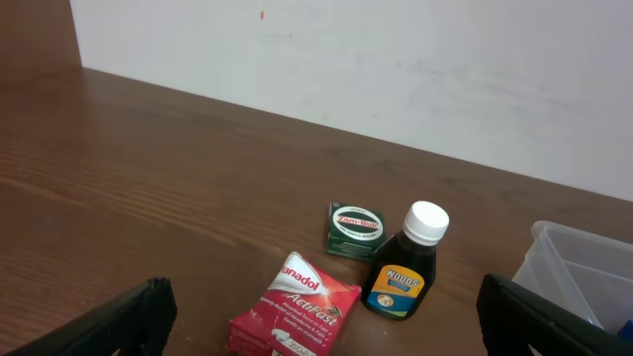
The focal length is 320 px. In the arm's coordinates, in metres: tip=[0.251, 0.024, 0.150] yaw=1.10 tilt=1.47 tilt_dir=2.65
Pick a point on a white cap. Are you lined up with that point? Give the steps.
White cap: at (425, 226)
Going straight down, the gripper lands: below the image
Error right in the image ≈ 0.090 m
Error up in the image ≈ 0.114 m
Image right, in the arm's axes = (cos(yaw), sin(yaw)) = (cos(1.10), sin(1.10)) = (0.454, 0.891)
Image up, in the arm's axes = (-sin(yaw), cos(yaw)) = (-0.891, 0.454)
Move = error right * image right + error up * image up = 0.090 * (0.454, 0.891) + 0.114 * (-0.891, 0.454) = (-0.061, 0.132) m
Goal = tip + move = (0.251, 0.024) + (-0.061, 0.132) = (0.190, 0.156) m
Distance to move = sqrt((-0.061)^2 + 0.132^2) = 0.145 m
Lined up (within 0.02 m)? 0.145 >= 0.02, so no
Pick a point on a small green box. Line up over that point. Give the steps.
Small green box: at (357, 233)
Going straight down, the gripper lands: below the image
Error right in the image ≈ 0.071 m
Error up in the image ≈ 0.192 m
Image right, in the arm's axes = (cos(yaw), sin(yaw)) = (cos(1.10), sin(1.10)) = (0.454, 0.891)
Image up, in the arm's axes = (-sin(yaw), cos(yaw)) = (-0.891, 0.454)
Move = error right * image right + error up * image up = 0.071 * (0.454, 0.891) + 0.192 * (-0.891, 0.454) = (-0.139, 0.150) m
Goal = tip + move = (0.251, 0.024) + (-0.139, 0.150) = (0.112, 0.174) m
Distance to move = sqrt((-0.139)^2 + 0.150^2) = 0.205 m
Lined up to begin with (within 0.02 m)? 0.205 >= 0.02, so no
